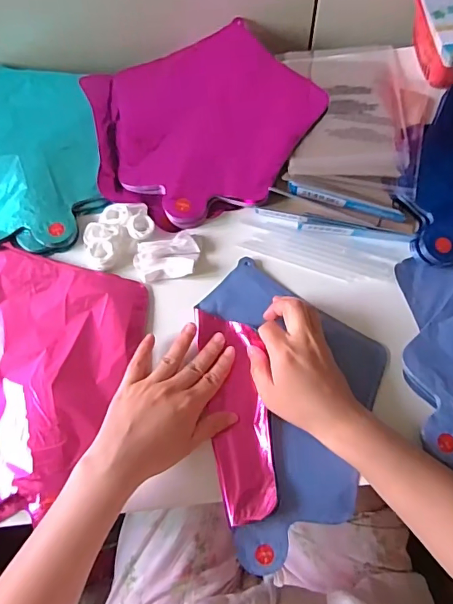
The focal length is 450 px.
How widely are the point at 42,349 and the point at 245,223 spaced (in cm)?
23.7

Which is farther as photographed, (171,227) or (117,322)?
(171,227)

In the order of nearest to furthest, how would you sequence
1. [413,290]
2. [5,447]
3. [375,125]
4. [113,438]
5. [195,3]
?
[113,438], [5,447], [413,290], [375,125], [195,3]

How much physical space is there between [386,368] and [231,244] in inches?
7.79

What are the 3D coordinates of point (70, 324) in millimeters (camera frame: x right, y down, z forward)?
(-151, 23, 442)

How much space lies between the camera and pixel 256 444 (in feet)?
1.309

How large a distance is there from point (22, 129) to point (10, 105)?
1.60 inches

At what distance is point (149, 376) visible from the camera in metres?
0.401

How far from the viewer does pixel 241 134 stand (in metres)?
0.515

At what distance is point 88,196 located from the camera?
1.635ft

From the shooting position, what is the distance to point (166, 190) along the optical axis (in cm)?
48.4

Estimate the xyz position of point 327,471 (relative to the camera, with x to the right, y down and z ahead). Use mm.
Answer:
(90, 151, 393)

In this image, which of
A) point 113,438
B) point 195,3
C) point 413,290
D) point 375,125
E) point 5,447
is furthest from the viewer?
point 195,3

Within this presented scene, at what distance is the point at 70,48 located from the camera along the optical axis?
63.7cm

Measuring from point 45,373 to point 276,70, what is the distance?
42.1 cm

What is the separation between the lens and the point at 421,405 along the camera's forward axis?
403 mm

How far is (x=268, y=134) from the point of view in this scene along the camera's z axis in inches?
20.18

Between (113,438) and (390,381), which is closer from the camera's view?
(113,438)

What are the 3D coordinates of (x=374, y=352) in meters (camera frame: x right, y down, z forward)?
(0.142, 0.049, 0.427)

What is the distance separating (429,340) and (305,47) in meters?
0.452

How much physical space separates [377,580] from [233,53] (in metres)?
0.615

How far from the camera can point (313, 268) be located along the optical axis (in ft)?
1.518
